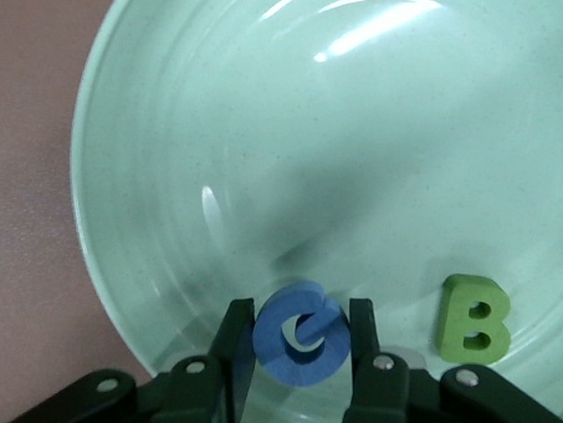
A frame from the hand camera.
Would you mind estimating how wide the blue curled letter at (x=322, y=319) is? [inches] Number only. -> 1.2
